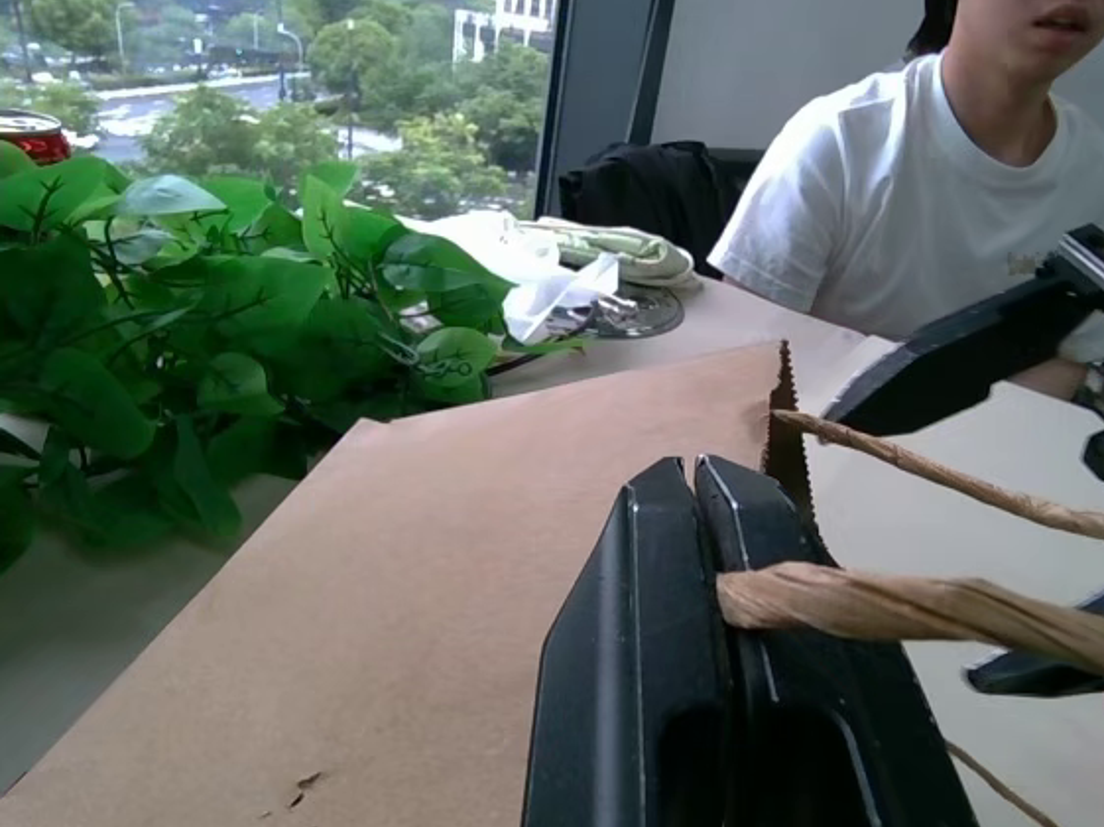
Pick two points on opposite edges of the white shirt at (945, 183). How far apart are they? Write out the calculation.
True size ≈ 42.9 cm
Edges: (725, 271), (1094, 124)
Size in the image = √((1094 − 725)² + (271 − 124)²) = 397 px
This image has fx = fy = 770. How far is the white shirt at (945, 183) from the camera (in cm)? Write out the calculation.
Distance from the camera = focal length × true size ÷ size in the image = 770 × 42.9 ÷ 397 = 83.2 cm
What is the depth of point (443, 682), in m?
0.14
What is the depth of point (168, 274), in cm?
33.5
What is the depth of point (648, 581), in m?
0.07
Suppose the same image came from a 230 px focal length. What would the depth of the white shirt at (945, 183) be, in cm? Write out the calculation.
Distance from the camera = focal length × true size ÷ size in the image = 230 × 42.9 ÷ 397 = 24.9 cm
